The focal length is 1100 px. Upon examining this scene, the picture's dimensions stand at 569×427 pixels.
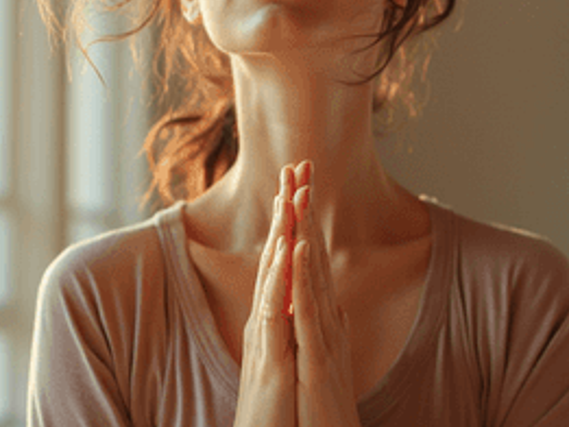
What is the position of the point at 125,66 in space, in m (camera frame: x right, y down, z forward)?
(-0.64, -0.59, 4.43)

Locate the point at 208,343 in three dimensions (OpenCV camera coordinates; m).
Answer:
(-0.06, 0.11, 0.93)

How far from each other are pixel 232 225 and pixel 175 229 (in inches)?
2.1

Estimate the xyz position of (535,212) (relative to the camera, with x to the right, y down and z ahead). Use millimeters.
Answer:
(1390, -7, 6097)

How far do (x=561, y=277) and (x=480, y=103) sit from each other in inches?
209

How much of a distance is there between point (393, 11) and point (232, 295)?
0.29 meters

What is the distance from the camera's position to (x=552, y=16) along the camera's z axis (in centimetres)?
607

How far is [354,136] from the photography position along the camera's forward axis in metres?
0.99

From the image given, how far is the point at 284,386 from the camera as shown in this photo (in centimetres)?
83

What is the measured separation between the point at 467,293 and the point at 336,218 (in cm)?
13

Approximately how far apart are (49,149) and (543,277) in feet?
9.05

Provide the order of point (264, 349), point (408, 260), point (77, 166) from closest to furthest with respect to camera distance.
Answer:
point (264, 349)
point (408, 260)
point (77, 166)

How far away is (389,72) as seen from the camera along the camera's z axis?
47.5 inches

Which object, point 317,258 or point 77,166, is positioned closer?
point 317,258

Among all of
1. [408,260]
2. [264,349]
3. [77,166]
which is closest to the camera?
[264,349]

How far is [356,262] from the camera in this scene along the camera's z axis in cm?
99

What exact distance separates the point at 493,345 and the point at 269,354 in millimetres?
216

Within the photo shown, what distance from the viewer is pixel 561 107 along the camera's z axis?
608cm

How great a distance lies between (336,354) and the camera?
840 mm

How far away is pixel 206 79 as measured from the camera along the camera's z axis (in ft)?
3.95

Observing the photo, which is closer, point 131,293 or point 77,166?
point 131,293

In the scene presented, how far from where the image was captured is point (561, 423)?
914 mm

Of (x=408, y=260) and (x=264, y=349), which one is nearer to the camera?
(x=264, y=349)
